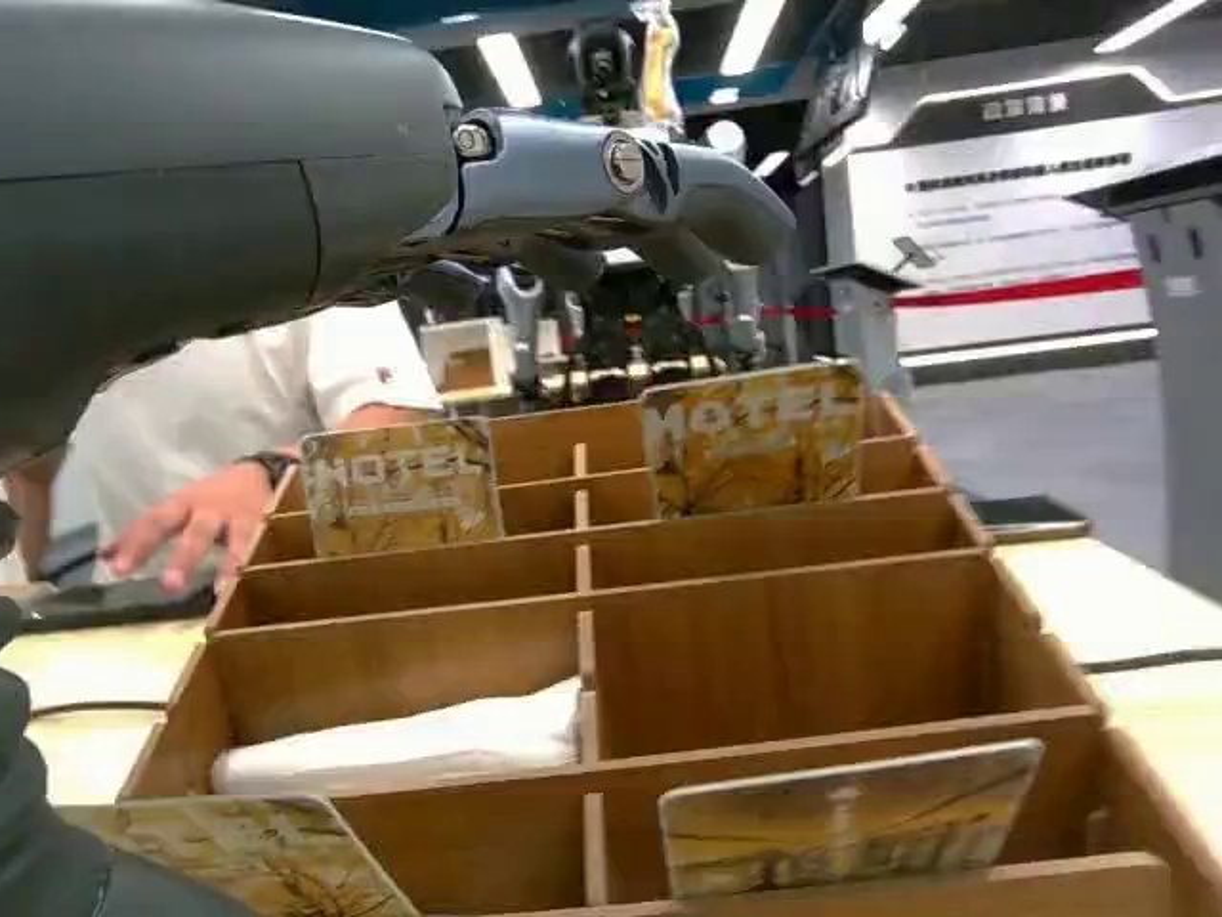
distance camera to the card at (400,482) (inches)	9
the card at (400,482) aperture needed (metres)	0.03
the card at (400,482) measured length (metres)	0.05
